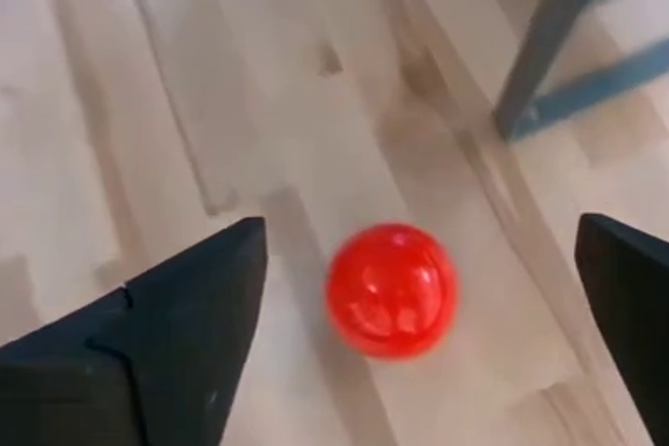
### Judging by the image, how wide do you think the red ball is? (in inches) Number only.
2.0

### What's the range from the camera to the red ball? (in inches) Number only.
8.1

